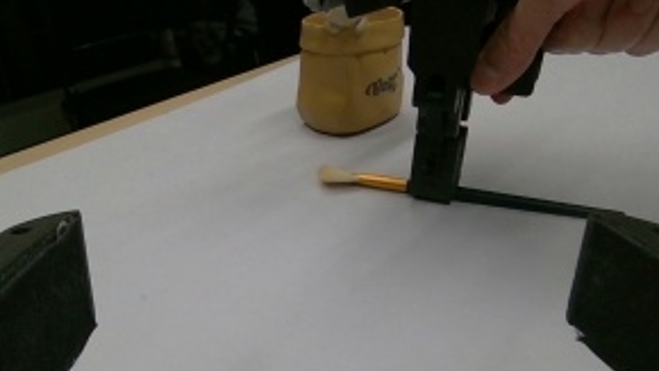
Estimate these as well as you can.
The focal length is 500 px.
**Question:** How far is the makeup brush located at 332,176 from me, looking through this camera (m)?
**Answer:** 0.311 m

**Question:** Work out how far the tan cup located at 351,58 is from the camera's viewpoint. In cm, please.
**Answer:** 34.4 cm

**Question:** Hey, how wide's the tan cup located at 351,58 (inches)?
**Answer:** 2.9 in

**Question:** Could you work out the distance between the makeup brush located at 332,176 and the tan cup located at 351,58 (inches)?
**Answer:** 3.7 in

